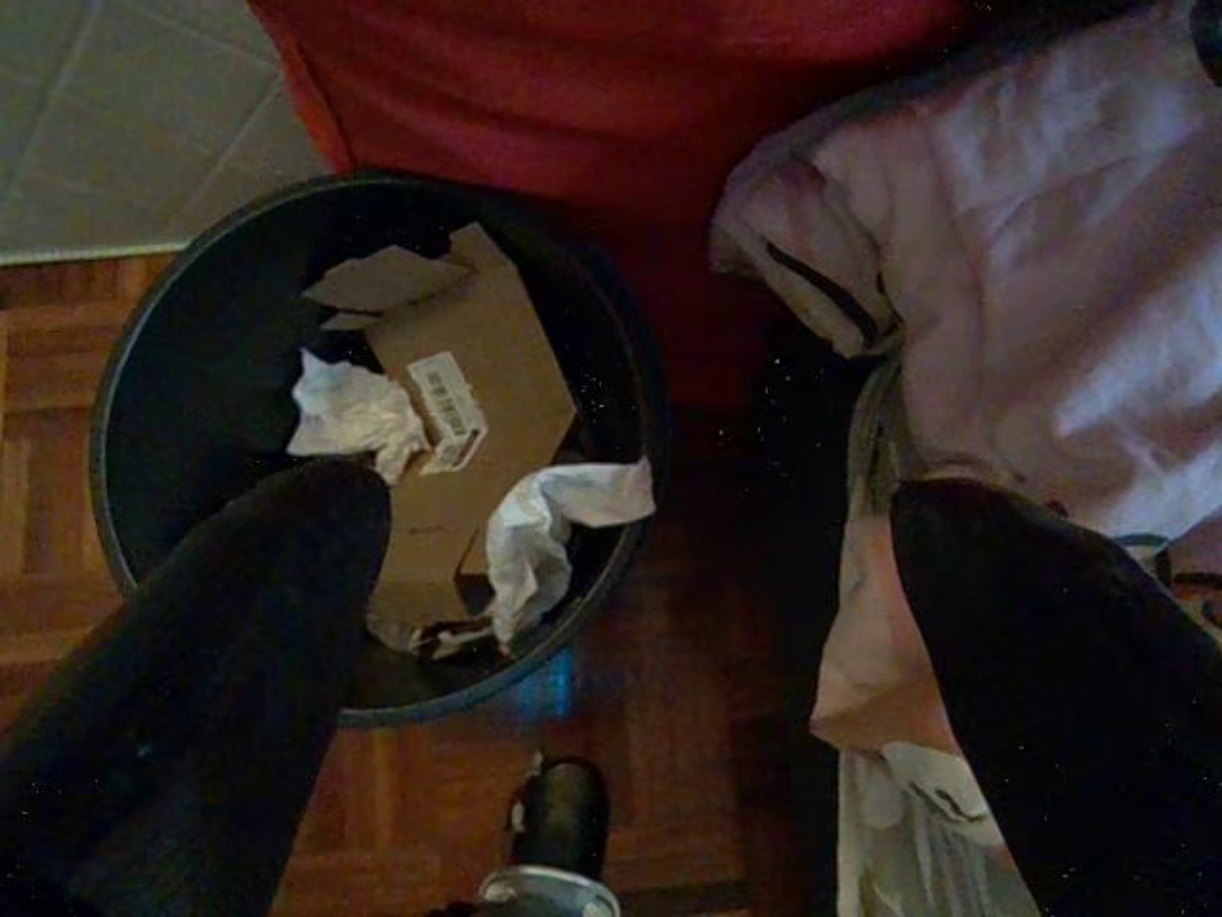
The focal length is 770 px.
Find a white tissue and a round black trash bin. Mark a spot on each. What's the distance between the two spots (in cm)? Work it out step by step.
White tissue: pixel (354, 409), depth: about 50.8 cm
Round black trash bin: pixel (197, 415), depth: about 42.5 cm
Offset in the image plane: about 6.0 cm
Depth offset = 50.8 - 42.5 = 8.3 cm
Straight-line distance = sqrt(offset in the image plane^2 + depth offset^2) = sqrt(6.0^2 + 8.3^2) = 10.2 cm
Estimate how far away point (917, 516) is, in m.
0.098
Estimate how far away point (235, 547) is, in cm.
7.2
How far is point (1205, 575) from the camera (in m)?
0.225
